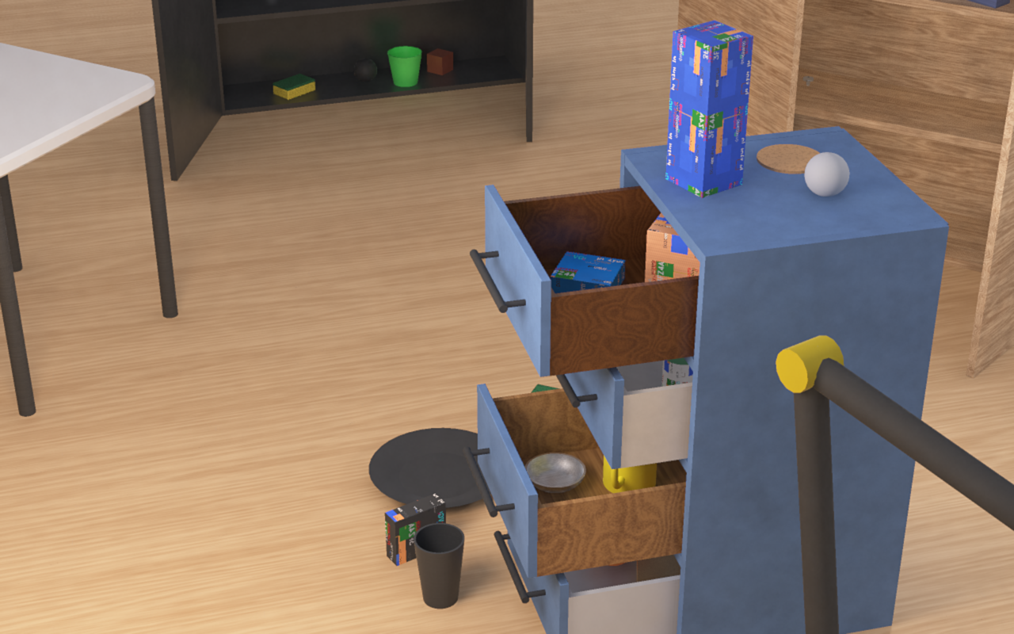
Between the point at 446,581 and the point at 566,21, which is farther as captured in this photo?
the point at 566,21

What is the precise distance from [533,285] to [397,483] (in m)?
0.732

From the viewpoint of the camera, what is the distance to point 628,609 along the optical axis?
2236mm

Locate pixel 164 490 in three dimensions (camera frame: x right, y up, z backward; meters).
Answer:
(-0.535, -0.270, -2.625)

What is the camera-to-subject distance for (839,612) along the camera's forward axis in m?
2.303

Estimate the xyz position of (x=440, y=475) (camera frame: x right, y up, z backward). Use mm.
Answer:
(-104, -250, -2653)

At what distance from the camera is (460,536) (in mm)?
2357

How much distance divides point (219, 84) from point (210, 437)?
1.371 meters

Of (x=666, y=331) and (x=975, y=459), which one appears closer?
(x=975, y=459)

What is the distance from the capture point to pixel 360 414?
2.815 metres

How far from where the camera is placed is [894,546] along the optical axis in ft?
7.446

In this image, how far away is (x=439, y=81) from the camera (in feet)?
13.431

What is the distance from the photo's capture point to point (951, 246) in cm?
331.2

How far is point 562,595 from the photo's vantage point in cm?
219.3

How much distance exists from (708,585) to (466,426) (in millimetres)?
677

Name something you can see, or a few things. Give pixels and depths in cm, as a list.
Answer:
- cup (440, 563): 232.2 cm

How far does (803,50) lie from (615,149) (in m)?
0.515

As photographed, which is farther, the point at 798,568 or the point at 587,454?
the point at 587,454
